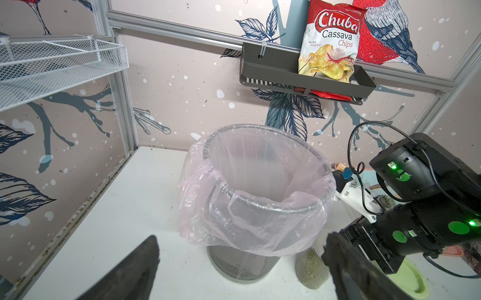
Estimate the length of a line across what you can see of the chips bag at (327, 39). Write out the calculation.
Physical size ≈ 16.1 cm
Edges: (303, 35), (358, 46)
Size in pixels = √((358 − 303)² + (46 − 35)²) = 56 px
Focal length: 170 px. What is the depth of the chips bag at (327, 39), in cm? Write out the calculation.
Depth = focal length × physical size ÷ size in pixels = 170 × 16.1 ÷ 56 = 48.9 cm
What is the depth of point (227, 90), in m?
0.650
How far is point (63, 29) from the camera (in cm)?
39.8
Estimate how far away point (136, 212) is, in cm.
47.0
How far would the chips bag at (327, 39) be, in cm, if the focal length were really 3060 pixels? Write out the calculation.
Depth = focal length × physical size ÷ size in pixels = 3060 × 16.1 ÷ 56 = 879.8 cm
